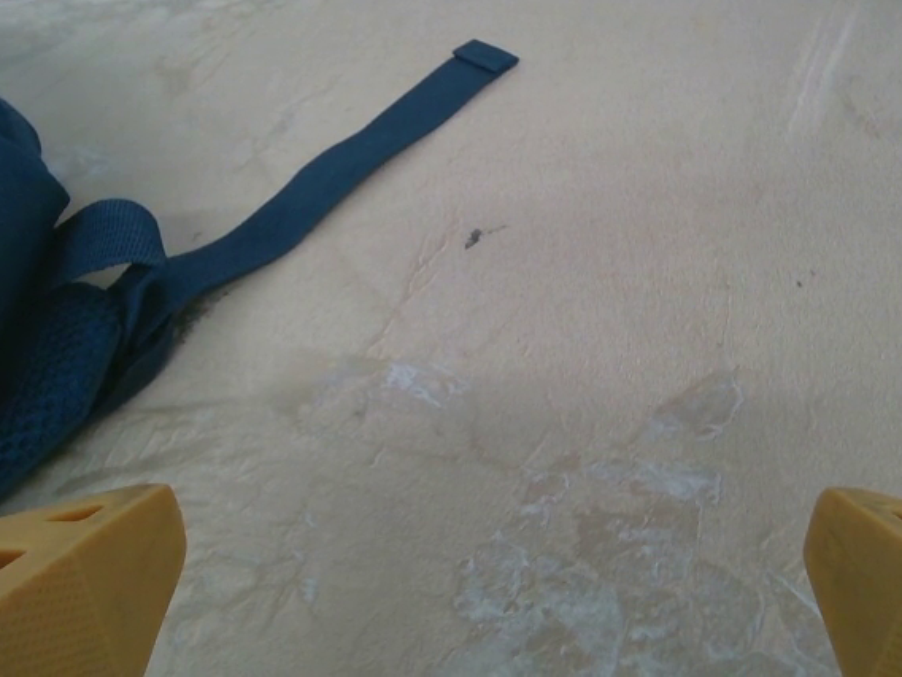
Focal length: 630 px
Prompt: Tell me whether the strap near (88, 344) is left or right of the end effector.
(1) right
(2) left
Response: 2

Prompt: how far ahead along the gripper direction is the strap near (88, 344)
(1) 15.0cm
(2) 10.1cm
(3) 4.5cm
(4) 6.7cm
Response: 4

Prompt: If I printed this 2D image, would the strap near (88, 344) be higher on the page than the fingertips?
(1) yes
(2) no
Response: 1

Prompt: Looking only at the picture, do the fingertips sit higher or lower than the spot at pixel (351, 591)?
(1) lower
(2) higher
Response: 2

